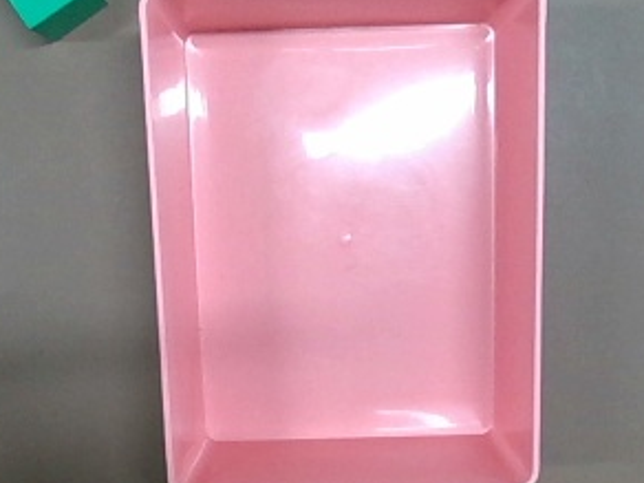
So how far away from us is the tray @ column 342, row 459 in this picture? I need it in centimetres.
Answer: I'd say 59.9 centimetres.
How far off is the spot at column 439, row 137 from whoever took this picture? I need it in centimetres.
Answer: 62.2 centimetres or so.
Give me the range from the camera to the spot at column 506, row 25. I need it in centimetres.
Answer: The spot at column 506, row 25 sits about 59.0 centimetres away.
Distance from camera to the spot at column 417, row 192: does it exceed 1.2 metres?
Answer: nope
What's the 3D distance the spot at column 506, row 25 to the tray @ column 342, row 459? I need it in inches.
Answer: It's about 12.5 inches.
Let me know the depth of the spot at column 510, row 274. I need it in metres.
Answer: I'd say 0.588 metres.
